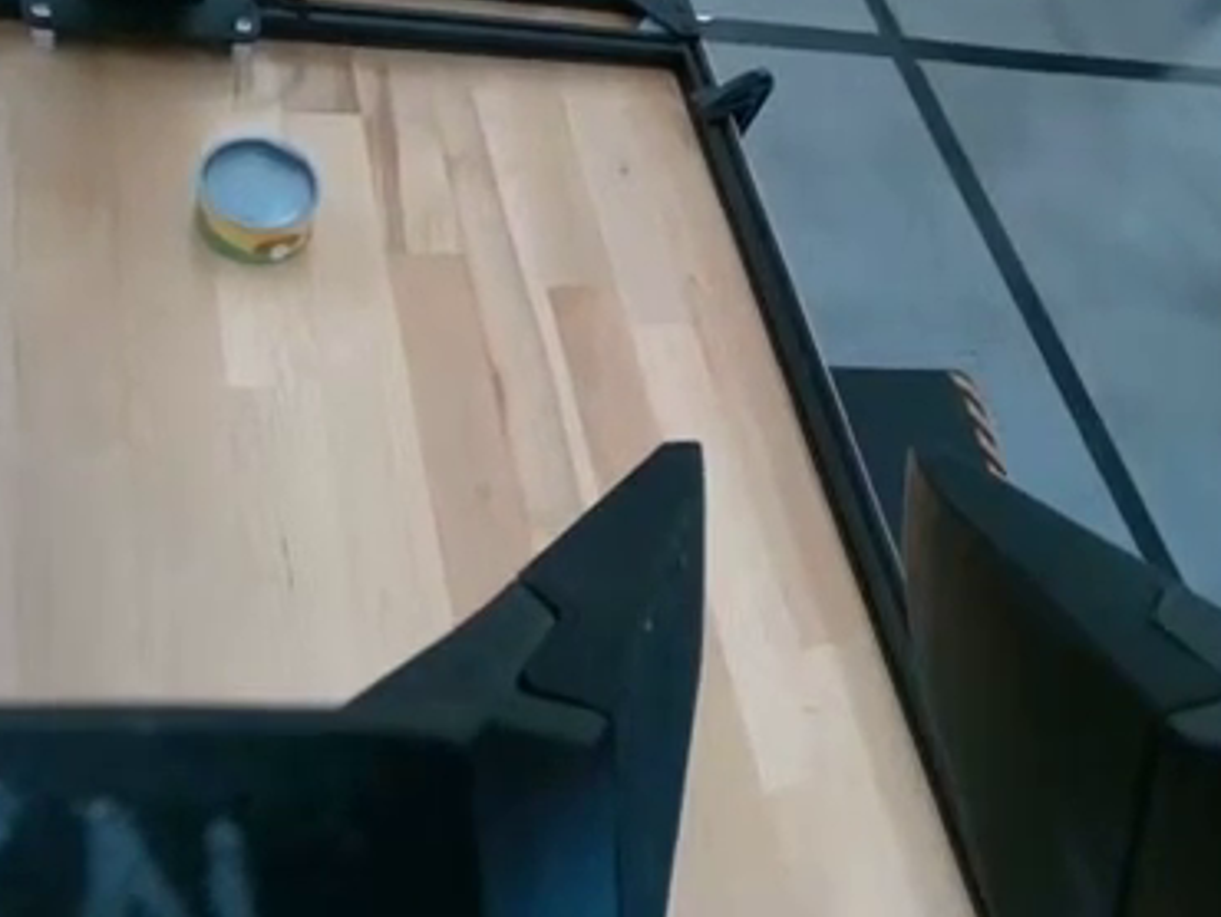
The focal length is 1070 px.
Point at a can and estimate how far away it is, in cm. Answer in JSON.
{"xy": [262, 192], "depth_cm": 58.2}
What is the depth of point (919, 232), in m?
2.179
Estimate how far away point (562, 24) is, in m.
0.771
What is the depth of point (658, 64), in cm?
80.8
